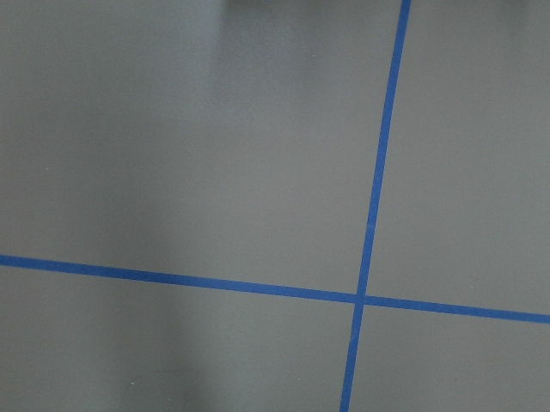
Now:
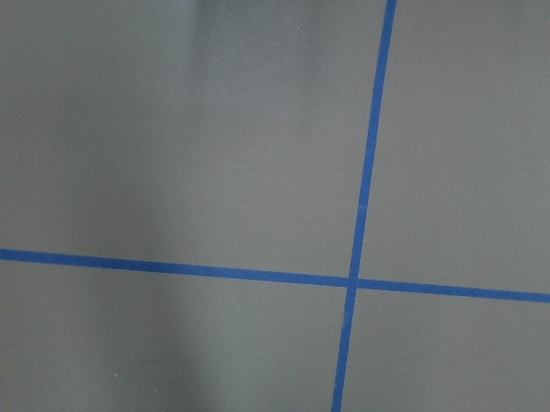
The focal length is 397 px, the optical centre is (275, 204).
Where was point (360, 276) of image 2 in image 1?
[367, 293]
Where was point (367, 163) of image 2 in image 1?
[376, 184]
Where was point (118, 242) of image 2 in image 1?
[137, 254]
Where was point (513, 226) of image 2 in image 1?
[514, 248]
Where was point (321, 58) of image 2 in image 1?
[335, 85]
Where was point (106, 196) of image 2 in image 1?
[127, 210]
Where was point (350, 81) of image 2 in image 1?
[361, 107]
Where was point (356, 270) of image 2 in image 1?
[363, 287]
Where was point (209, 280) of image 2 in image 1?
[222, 293]
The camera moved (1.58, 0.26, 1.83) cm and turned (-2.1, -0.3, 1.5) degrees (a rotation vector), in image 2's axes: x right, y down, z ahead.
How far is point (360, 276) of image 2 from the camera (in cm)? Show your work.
Same point in image 1: (367, 293)
Lens distortion: small
Without the rotation = (367, 293) rotated by (2.1, 0.3, -1.5) degrees = (371, 275)
Parallax in x = 371 − 360 = 11 px
Pixels from centre = 371 − 275 = 96 px
Depth = (focal length × move right − pixels from centre × move ahead) / parallax = (397 × 1.58 − 96 × 1.83) / 11 = (627.26 − 175.68) / 11 = 451.58 / 11 = 41.1 cm
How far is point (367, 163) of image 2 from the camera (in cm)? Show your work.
Same point in image 1: (376, 184)
Lens distortion: small
Without the rotation = (376, 184) rotated by (2.1, 0.3, -1.5) degrees = (378, 167)
Parallax in x = 378 − 367 = 11 px
Pixels from centre = 378 − 275 = 103 px
Depth = (focal length × move right − pixels from centre × move ahead) / parallax = (397 × 1.58 − 103 × 1.83) / 11 = (627.26 − 188.49) / 11 = 438.77 / 11 = 39.9 cm
